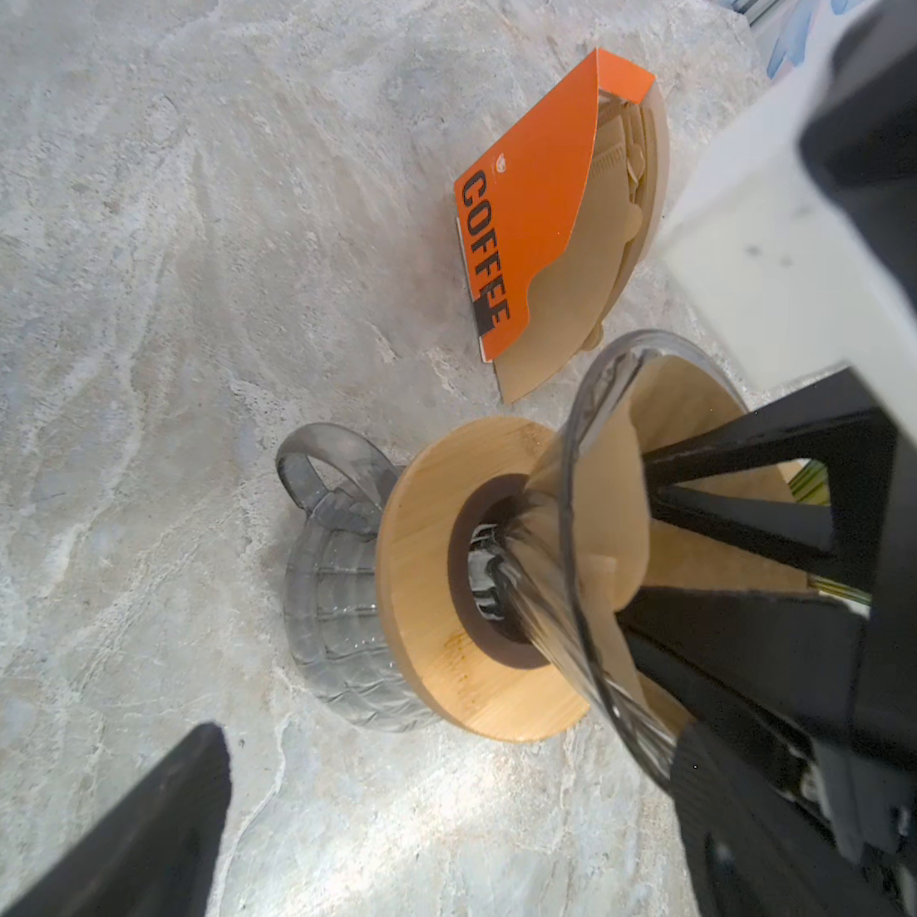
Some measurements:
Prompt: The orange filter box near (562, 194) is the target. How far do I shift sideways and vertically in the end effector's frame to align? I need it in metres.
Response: The gripper should go 0.057 metres to the right and 0.060 metres up.

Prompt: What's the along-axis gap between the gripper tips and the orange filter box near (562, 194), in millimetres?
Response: Close to 239 millimetres.

